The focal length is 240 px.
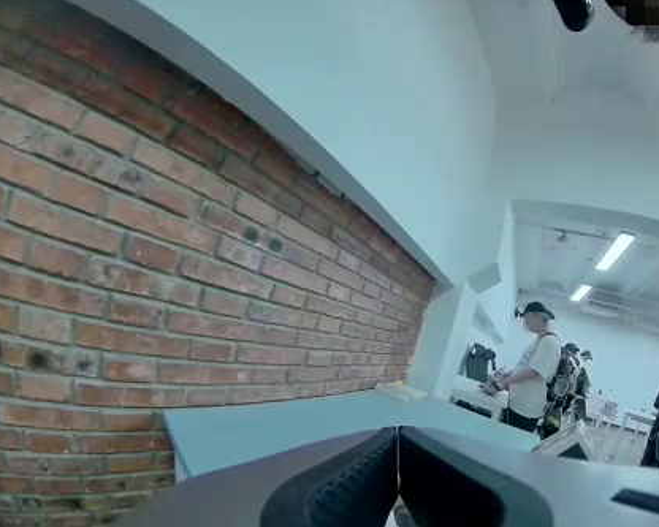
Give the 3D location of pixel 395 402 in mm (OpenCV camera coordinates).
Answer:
(267, 610, 904)

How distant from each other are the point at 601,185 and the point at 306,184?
5.702 ft

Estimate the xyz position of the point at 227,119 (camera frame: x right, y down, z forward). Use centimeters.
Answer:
(-24.1, -32.8, 52.8)

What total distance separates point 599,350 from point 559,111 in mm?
5188

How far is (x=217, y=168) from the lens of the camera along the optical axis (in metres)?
0.533

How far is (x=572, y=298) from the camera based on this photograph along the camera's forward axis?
3.435 metres

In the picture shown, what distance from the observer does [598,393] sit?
2.445m

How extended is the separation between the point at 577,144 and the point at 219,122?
204.0cm

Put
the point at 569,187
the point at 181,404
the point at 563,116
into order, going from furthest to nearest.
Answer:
the point at 563,116, the point at 569,187, the point at 181,404

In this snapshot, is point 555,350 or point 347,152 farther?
point 555,350

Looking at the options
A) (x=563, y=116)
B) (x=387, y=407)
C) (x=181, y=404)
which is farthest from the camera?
(x=563, y=116)

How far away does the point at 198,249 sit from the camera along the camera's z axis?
1.721 ft

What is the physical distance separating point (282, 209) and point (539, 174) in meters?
1.636

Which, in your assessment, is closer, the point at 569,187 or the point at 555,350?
the point at 569,187

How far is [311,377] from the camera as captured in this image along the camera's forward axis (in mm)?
766

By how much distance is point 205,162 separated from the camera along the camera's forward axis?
0.513 meters

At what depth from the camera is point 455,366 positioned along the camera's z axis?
133.4 centimetres

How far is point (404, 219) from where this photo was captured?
0.813m

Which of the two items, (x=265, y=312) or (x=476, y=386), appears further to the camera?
(x=476, y=386)

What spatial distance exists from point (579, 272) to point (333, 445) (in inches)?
213.22

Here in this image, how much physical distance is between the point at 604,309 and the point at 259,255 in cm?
650.7

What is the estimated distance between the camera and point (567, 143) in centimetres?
111.1

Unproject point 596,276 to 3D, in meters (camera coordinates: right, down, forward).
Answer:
(4.813, -0.024, 2.719)
